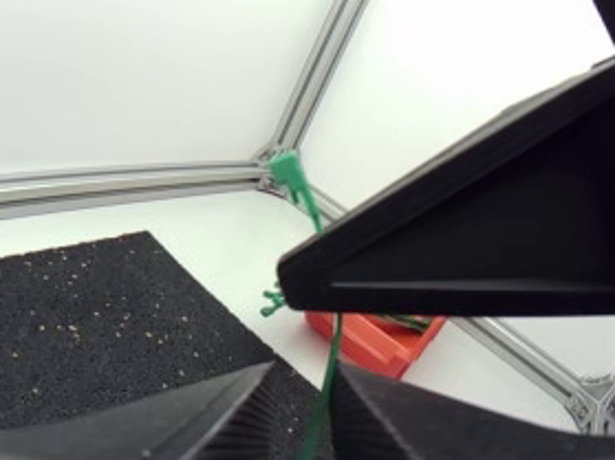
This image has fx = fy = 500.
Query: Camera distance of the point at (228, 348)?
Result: Roughly 0.469 m
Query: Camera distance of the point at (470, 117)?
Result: Roughly 0.740 m
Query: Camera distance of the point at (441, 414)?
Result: Roughly 0.063 m
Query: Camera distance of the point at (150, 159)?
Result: Roughly 0.705 m
